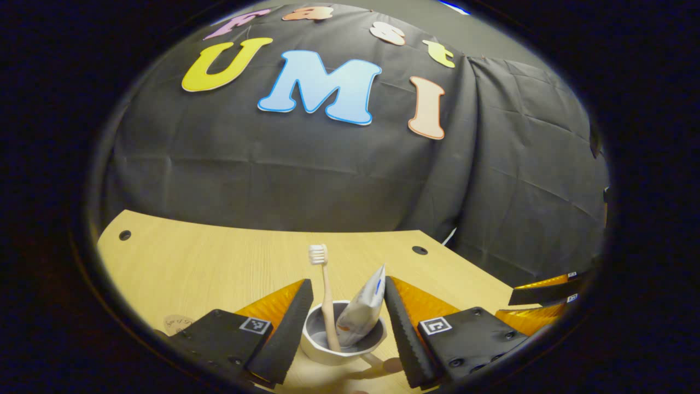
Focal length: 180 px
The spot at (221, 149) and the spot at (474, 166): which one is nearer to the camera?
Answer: spot at (221, 149)
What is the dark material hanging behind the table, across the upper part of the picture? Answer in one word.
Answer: Curtain
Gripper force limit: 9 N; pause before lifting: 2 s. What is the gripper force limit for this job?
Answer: 9 N
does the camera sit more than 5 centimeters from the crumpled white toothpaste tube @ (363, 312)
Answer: Yep
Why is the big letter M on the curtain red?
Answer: It isn't red; it's blue.
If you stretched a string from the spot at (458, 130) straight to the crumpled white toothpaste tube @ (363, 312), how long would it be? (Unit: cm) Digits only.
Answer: 95.9
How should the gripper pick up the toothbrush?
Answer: Grip it gently by the handle and lift it straight up, keeping clear of the bristles.
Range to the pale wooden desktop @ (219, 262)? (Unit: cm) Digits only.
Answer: 28.5
